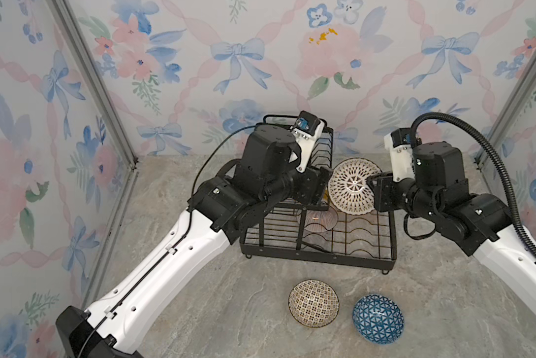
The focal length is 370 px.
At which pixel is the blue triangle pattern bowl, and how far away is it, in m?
(377, 317), 0.883 m
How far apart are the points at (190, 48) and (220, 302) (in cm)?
66.3
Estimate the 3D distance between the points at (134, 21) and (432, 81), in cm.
81.4
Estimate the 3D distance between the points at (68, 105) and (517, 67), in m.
1.196
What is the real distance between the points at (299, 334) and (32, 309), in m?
0.583
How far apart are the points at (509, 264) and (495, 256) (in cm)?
1.8
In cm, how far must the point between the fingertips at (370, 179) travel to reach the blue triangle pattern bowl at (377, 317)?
35.2
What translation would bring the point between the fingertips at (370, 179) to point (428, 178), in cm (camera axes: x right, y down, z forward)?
4.2, 0.8, -19.9
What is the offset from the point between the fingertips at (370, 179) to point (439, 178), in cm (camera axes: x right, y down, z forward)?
5.2, 0.9, -21.4
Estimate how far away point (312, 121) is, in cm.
57.9
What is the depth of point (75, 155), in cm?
95.1
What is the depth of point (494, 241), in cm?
48.5
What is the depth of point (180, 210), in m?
1.094
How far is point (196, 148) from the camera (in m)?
1.239
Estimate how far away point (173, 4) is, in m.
0.888
